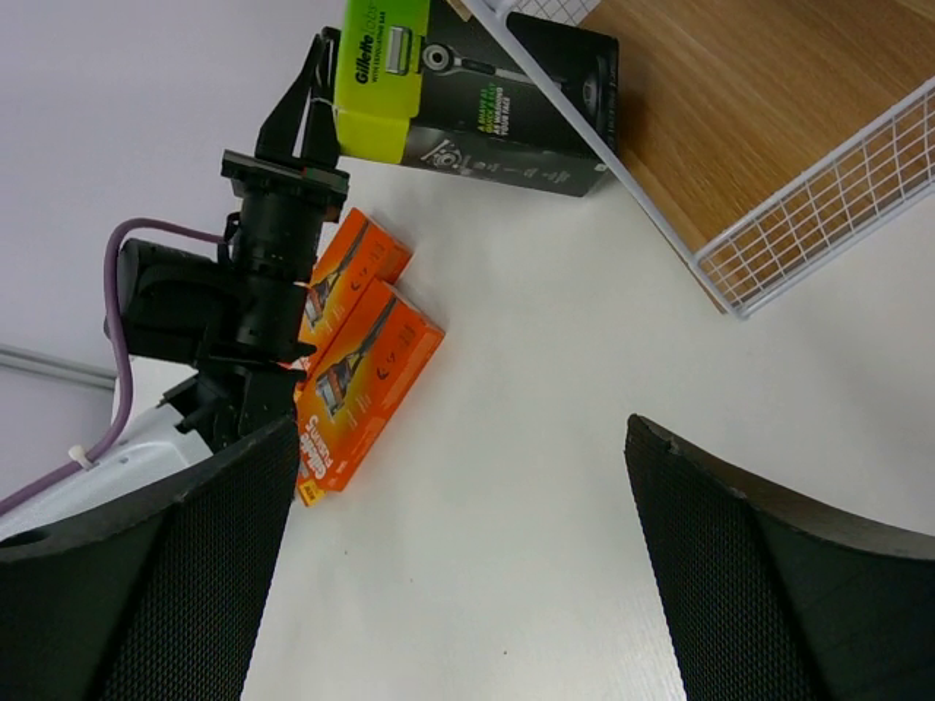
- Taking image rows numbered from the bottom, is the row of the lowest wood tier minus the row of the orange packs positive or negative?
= positive
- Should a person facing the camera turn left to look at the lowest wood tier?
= yes
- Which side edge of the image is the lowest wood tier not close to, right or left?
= left
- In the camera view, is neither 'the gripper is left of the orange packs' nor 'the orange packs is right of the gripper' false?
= no
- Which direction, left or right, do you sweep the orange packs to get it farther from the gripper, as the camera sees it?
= left
